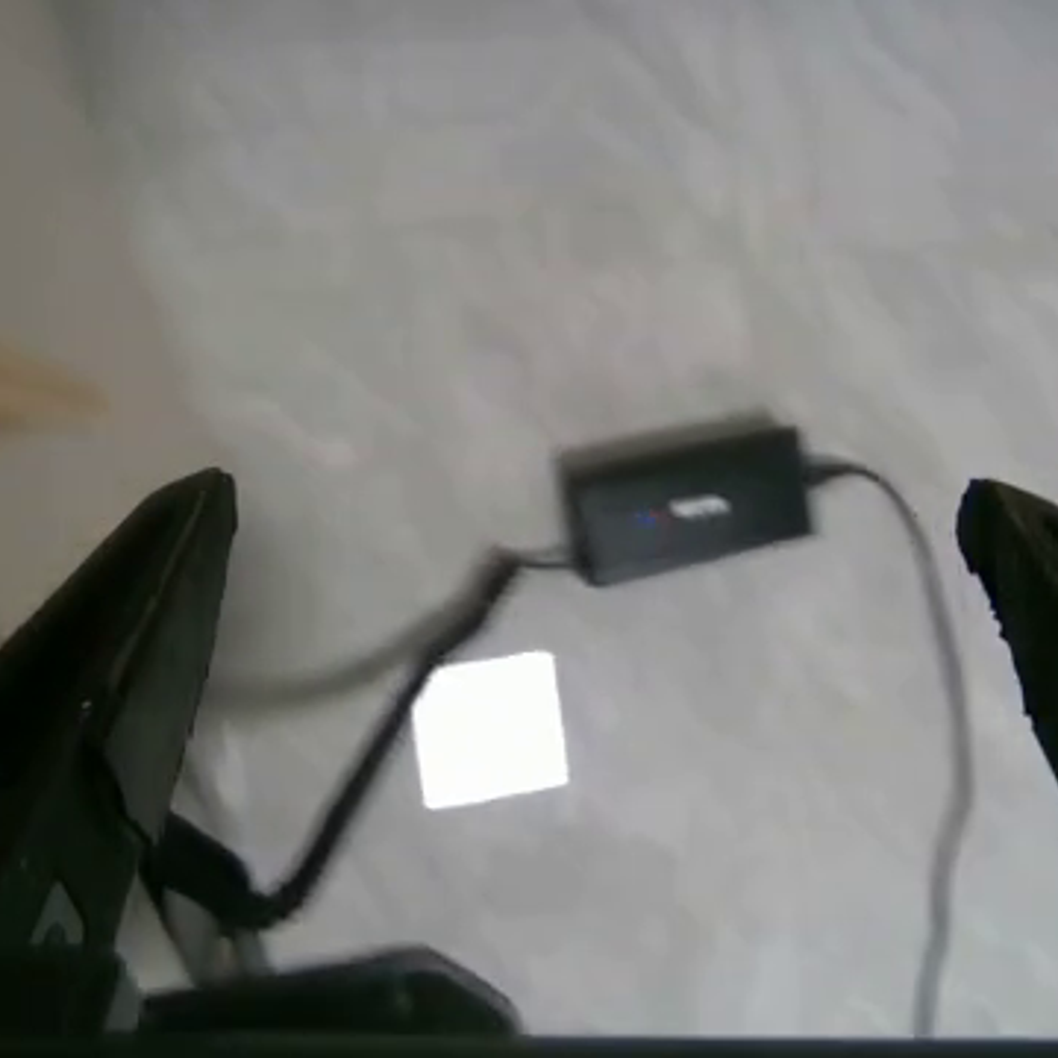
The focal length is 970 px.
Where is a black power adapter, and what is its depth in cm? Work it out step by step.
Position in the image: (686, 498)
Edge pixels: (569, 522), (807, 470)
Span in the image = √((807 − 569)² + (522 − 470)²) = 244 px
Physical span ≈ 21.4 cm
Depth = focal length × physical span ÷ span in the image = 970 × 21.4 ÷ 244 = 85.1 cm
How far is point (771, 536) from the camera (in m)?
0.840
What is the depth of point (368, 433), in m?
0.775
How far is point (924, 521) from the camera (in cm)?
91.2
